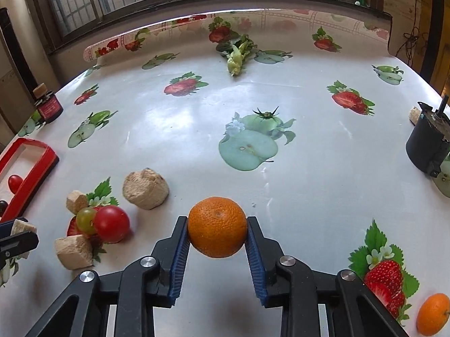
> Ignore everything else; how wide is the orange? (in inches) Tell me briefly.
I'd say 1.2 inches.
